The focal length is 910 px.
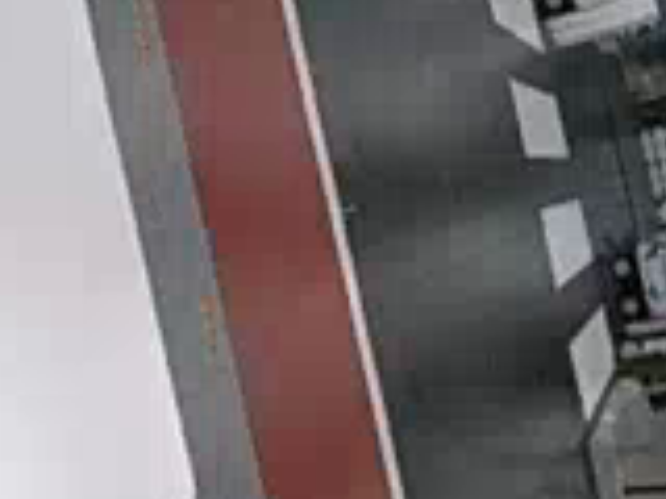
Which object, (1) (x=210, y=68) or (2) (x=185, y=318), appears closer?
(2) (x=185, y=318)

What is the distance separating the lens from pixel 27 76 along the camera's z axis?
19.56 inches

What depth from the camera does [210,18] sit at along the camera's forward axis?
8.606ft

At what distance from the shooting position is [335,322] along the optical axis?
9.895 feet

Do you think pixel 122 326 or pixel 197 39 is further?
pixel 197 39

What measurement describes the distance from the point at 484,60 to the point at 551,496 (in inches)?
107.10

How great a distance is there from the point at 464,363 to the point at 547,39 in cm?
520.1

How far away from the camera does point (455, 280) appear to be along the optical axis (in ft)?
14.333

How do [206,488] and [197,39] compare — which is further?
[197,39]

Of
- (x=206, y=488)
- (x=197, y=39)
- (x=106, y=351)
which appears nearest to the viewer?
(x=106, y=351)

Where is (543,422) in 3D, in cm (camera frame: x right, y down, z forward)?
(116.2, 98.4, 539.1)

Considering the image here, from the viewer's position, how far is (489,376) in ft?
15.031

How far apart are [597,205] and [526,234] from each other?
136.89 inches

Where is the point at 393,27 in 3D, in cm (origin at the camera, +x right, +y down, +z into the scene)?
(26.2, -103.7, 432.3)

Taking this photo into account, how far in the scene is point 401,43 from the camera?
4.403 metres

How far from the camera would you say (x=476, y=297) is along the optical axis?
466.3 cm

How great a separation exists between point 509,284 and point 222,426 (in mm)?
3365

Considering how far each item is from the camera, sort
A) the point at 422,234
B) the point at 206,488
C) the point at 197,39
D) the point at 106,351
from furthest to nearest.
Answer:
1. the point at 422,234
2. the point at 197,39
3. the point at 206,488
4. the point at 106,351

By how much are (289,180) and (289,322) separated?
476 mm

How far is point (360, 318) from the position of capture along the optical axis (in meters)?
3.204

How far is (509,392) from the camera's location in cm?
483.3

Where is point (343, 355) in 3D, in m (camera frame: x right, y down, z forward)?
(0.022, 0.348, 3.006)

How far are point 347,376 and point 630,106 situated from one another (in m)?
12.293
